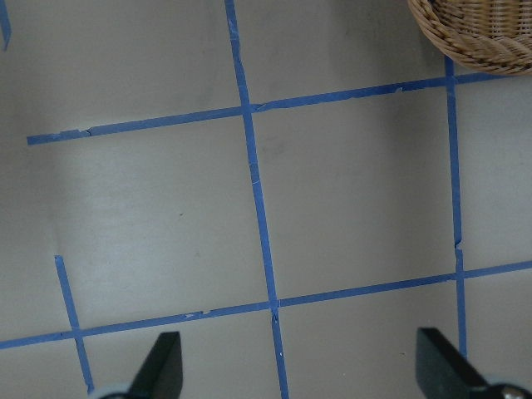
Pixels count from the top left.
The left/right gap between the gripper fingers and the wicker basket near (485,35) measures 22.5 cm right.
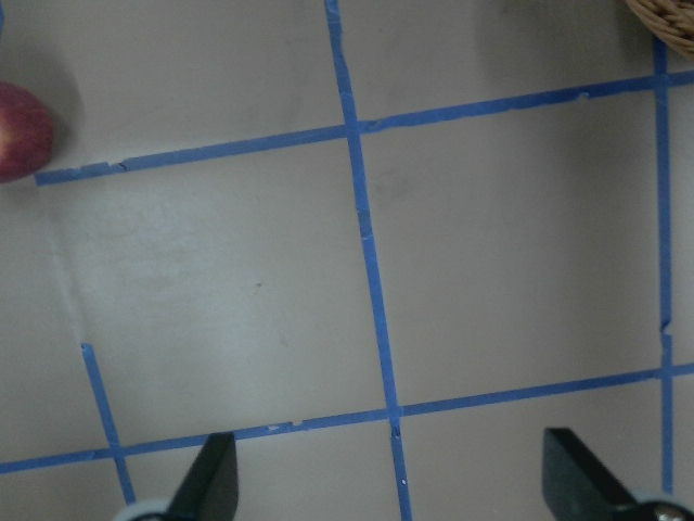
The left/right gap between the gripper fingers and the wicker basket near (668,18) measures 18.2 cm right.
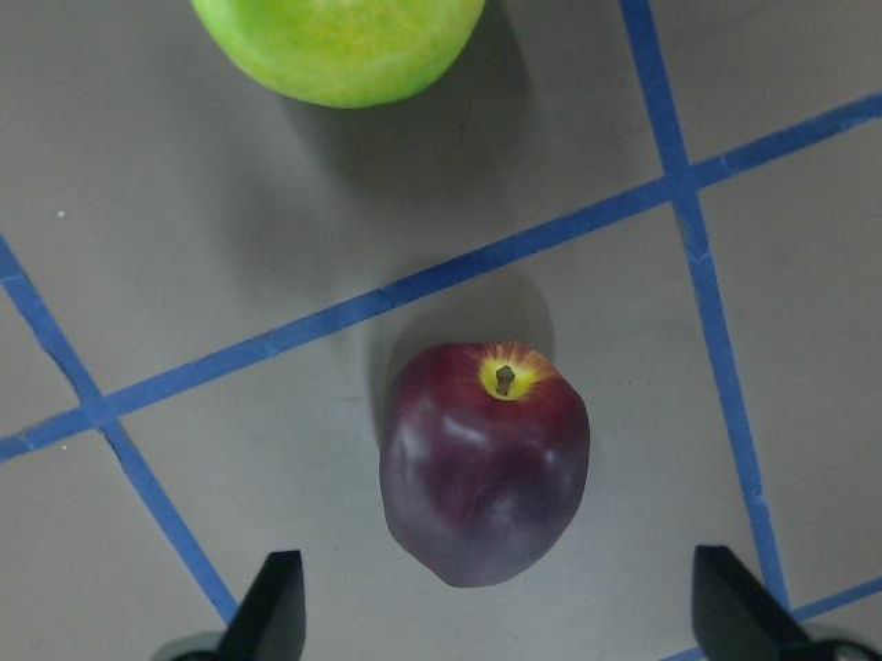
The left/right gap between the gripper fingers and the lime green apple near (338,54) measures 4.0 cm left.
